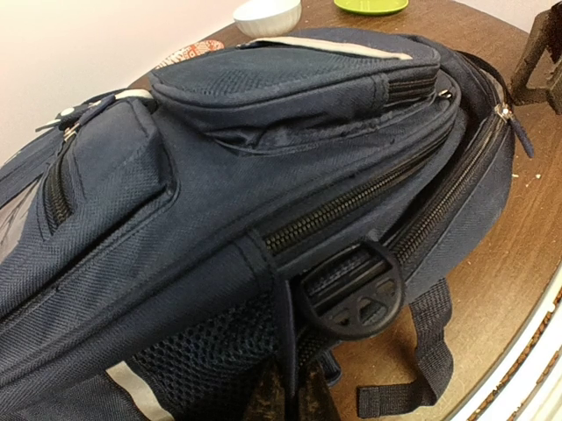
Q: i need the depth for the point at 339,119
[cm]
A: About 10.7 cm
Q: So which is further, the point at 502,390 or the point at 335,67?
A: The point at 502,390
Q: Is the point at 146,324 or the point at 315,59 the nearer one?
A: The point at 146,324
